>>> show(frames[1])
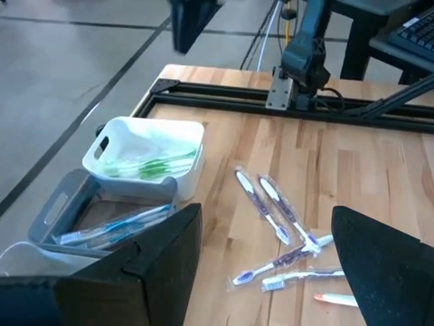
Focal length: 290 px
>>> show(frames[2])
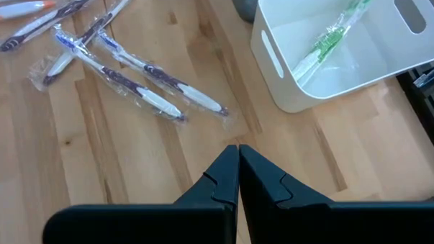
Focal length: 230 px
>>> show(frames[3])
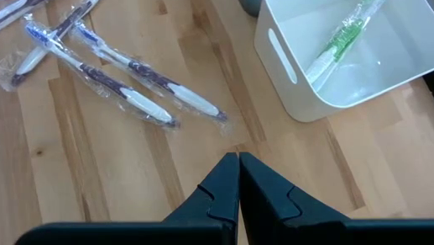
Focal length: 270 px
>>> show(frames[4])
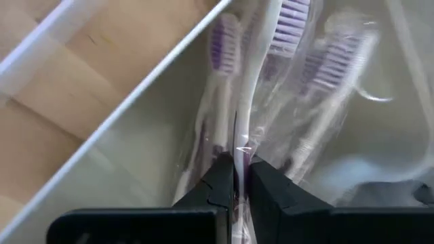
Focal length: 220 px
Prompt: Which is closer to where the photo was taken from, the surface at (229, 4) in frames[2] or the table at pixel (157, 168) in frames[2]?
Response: The table at pixel (157, 168) in frames[2]

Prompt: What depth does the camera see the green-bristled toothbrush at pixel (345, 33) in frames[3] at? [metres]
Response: 0.301 metres

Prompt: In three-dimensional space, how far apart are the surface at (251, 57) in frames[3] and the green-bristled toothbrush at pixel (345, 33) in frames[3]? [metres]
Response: 0.107 metres

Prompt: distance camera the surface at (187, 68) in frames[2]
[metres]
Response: 0.305 metres

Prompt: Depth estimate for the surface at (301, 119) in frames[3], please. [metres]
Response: 0.291 metres

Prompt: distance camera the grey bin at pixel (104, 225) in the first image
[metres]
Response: 0.492 metres

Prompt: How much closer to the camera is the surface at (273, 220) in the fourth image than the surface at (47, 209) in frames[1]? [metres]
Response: 0.414 metres

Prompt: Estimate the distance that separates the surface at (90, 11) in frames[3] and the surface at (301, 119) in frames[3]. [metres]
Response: 0.266 metres

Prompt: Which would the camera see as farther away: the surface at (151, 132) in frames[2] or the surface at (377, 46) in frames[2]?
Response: The surface at (377, 46) in frames[2]

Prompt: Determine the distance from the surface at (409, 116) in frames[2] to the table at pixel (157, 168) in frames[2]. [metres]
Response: 0.342 metres

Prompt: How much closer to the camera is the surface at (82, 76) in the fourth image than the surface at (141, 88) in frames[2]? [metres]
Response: 0.173 metres

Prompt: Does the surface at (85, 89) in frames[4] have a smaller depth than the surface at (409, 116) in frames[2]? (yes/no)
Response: Yes

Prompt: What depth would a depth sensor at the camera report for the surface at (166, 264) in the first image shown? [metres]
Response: 0.071 metres

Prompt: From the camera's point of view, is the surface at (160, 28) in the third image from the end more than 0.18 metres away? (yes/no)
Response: Yes

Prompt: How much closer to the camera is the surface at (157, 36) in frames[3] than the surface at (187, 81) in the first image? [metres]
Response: 0.493 metres

